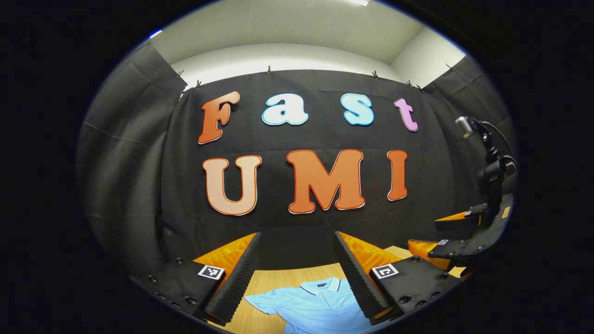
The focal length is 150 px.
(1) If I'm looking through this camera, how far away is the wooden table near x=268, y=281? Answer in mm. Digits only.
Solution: 507
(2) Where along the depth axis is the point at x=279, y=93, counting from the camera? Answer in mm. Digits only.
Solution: 740
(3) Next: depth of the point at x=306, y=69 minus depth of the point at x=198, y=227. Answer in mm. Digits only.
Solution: 134
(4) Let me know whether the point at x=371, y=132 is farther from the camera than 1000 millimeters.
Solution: No
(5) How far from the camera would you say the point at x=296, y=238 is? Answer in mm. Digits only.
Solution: 659
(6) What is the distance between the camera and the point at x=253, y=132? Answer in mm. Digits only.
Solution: 703
